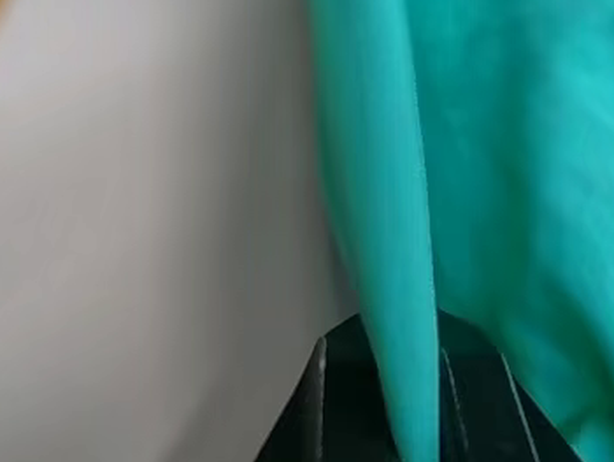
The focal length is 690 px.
Between pixel (444, 424) and the spot at (604, 192), how much farther out is the latter?
=> 2.1 cm.
is pixel (11, 216) further away than 20 cm from cam
Write 1 for yes and 0 for no.
=> 0
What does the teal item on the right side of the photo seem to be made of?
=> It seems to be made of soft cloth.
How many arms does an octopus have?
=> Eight
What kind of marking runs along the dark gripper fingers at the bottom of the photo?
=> Thin, pale lines
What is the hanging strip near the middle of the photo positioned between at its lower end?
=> Its lower end is between the dark gripper fingers.
Could you estimate how far pixel (21, 274) is from the camera?
=> 10.2 cm.
What is the depth value of pixel (490, 14)?
=> 9.7 cm.
